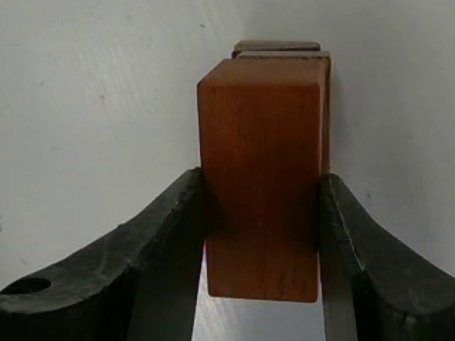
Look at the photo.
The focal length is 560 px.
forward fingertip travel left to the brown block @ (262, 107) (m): 0.006
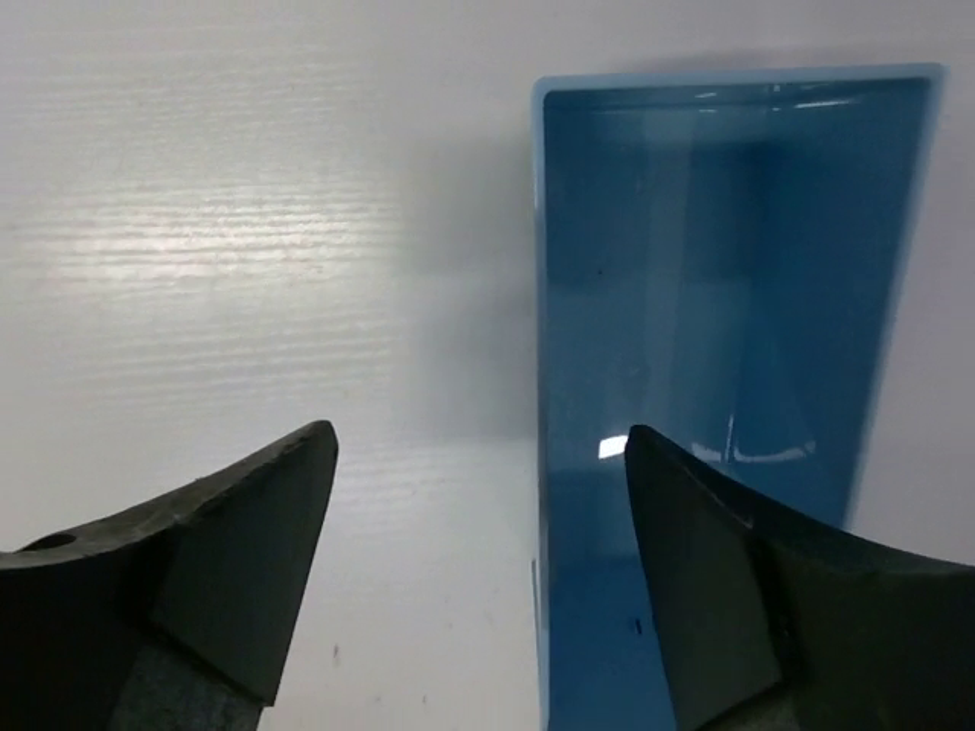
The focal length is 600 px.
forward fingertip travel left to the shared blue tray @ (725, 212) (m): 0.073
